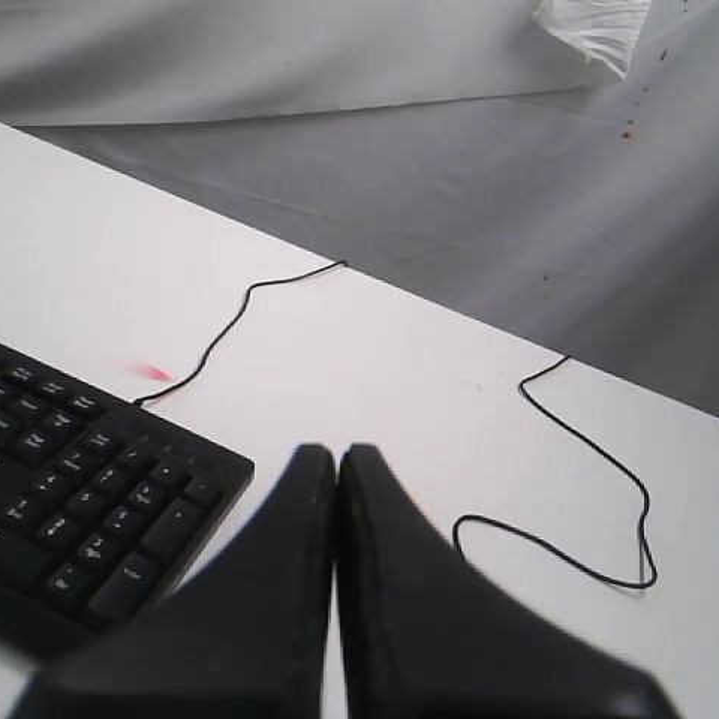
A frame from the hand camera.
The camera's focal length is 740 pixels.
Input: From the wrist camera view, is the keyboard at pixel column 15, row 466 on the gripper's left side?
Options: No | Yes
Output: Yes
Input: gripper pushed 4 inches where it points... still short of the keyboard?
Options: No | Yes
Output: Yes
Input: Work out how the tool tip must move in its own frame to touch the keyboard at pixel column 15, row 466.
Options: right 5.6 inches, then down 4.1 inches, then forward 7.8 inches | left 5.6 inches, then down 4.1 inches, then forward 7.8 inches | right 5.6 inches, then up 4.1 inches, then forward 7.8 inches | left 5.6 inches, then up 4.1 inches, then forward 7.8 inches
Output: left 5.6 inches, then down 4.1 inches, then forward 7.8 inches
